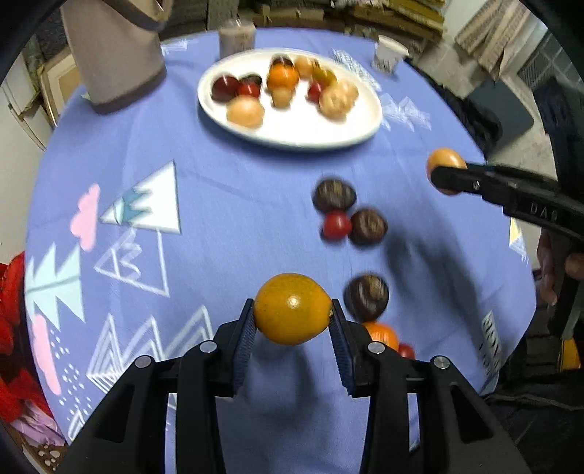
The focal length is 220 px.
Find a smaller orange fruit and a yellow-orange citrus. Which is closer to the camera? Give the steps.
Smaller orange fruit: pixel (445, 160), depth: about 13.6 cm
Yellow-orange citrus: pixel (292, 308), depth: about 9.5 cm
Comparison: 9.5 < 13.6
Closer: yellow-orange citrus
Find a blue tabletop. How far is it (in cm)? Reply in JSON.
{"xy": [226, 218], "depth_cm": 21.0}
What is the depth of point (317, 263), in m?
0.21
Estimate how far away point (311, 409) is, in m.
0.17
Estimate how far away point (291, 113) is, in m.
0.26
